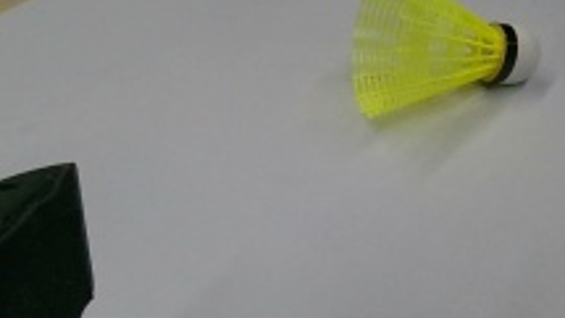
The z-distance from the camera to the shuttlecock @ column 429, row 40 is 9.5 inches.
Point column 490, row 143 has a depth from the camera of 9.1 inches.
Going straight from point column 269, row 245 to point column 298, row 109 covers 3.4 inches.
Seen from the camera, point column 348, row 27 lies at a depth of 12.7 inches.
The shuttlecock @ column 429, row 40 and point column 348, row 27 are 3.6 inches apart.
